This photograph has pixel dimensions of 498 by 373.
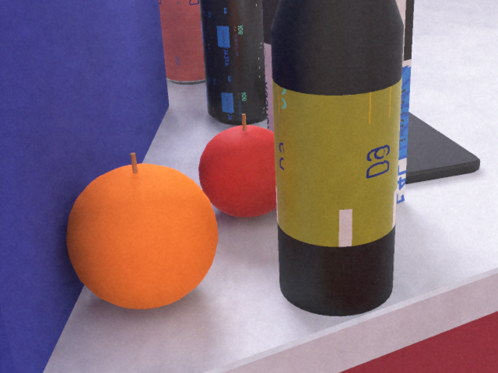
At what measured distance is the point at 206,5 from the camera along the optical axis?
0.576 m

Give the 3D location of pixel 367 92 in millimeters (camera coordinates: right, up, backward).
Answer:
(51, 40, -312)

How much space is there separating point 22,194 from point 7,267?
35 millimetres

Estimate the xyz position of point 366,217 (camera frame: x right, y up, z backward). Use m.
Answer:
(0.055, -0.015, -0.339)

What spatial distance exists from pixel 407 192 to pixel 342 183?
0.546 ft

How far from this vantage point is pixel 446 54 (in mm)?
784

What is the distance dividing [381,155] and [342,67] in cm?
4.8

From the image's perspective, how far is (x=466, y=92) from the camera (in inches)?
26.08

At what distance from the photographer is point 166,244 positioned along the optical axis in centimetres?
33.8

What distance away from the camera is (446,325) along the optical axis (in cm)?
38.9

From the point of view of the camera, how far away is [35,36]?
33.1cm

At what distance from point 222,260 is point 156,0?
296 millimetres

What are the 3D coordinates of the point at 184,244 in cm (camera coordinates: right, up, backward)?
(-3.1, -2.7, -34.3)

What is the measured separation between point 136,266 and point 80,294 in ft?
0.226

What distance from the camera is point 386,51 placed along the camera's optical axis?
31.0cm

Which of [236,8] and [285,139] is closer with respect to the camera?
[285,139]

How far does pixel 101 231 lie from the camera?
13.28 inches

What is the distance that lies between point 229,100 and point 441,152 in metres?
0.180

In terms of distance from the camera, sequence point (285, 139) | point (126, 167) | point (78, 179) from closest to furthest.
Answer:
1. point (285, 139)
2. point (126, 167)
3. point (78, 179)

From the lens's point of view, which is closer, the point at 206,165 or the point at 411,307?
the point at 411,307

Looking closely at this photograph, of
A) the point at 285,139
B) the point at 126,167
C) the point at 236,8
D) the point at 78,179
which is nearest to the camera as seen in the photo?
the point at 285,139

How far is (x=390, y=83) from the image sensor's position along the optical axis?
318 millimetres
